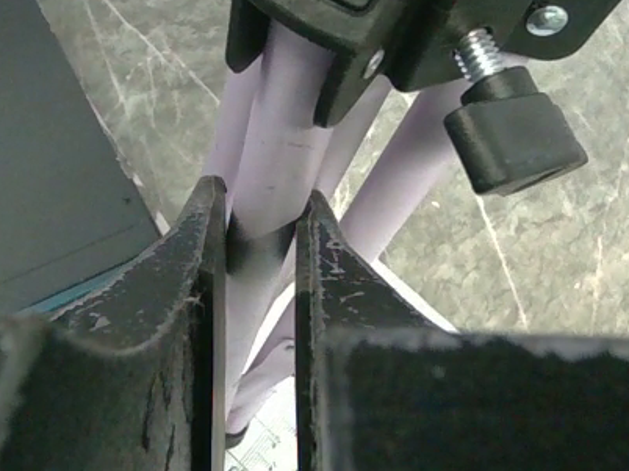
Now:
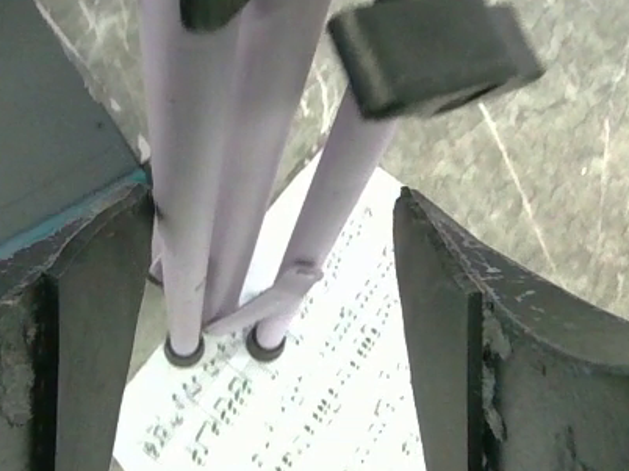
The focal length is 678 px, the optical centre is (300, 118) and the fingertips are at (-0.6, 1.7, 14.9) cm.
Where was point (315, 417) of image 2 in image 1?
out of view
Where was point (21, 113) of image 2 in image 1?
[53, 180]
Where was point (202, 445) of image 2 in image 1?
out of view
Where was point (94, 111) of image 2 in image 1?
[123, 186]
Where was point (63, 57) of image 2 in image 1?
[98, 129]
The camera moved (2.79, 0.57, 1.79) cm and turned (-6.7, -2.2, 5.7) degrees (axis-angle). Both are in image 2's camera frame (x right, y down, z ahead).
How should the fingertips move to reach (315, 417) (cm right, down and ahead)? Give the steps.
In image 1: out of view, so can't triangulate
Depth by eye ≈ 33.8 cm
Right of the camera = (x - centre x) × depth / focal length = (315 - 300) × 33.8 / 678 = 0.7 cm
Down from the camera = (y - centre y) × depth / focal length = (417 - 118) × 33.8 / 678 = 14.9 cm
Offset = (right, down, depth) - fingertips = (0.7, 14.9, 33.8) - (-0.6, 1.7, 14.9) = (1.3, 13.2, 18.9) cm
If I closed now, would that point be between the fingertips? no
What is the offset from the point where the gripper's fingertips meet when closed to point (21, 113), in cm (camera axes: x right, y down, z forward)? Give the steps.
In image 1: (53, 180)
Lens distortion: small
Without the rotation = (53, 180) rotated by (6.7, 2.2, -5.7) degrees = (87, 123)
Disparity in x = 87 - 21 = 66 px
Pixels from centre = 87 - 300 = -213 px
Depth = (focal length × move right - pixels from centre × move ahead) / disparity = (678 × 2.79 - (-213) × 1.79) / 66 = (1891.62 - (-381.27)) / 66 = 2272.89 / 66 = 34.4 cm
Right of the camera = (x - centre x) × depth / focal length = (21 - 300) × 34.4 / 678 = -14.2 cm
Down from the camera = (y - centre y) × depth / focal length = (113 - 118) × 34.4 / 678 = -0.3 cm
Offset = (right, down, depth) - fingertips = (-14.2, -0.3, 34.4) - (-0.6, 1.7, 14.9) = (-13.6, -2.0, 19.5) cm
If I closed now, would that point be between the fingertips? no
